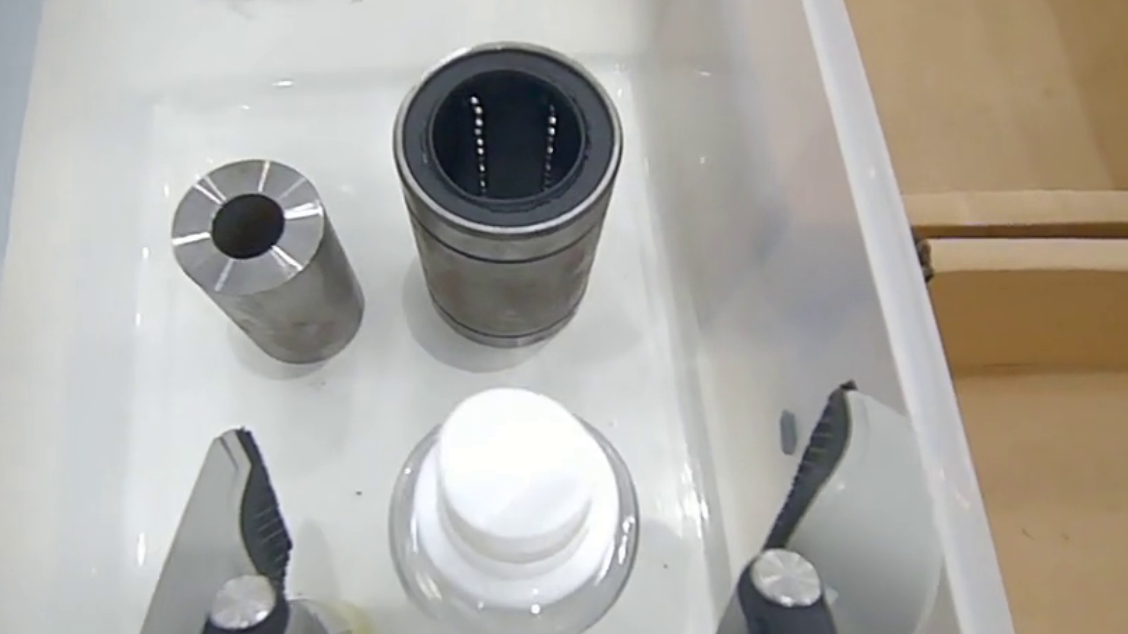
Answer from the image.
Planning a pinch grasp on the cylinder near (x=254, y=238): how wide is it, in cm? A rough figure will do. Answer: Something like 4 cm.
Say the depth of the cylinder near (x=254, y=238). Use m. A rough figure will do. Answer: 0.17 m from the camera.
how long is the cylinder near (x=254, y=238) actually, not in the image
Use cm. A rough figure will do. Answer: 6 cm end to end.
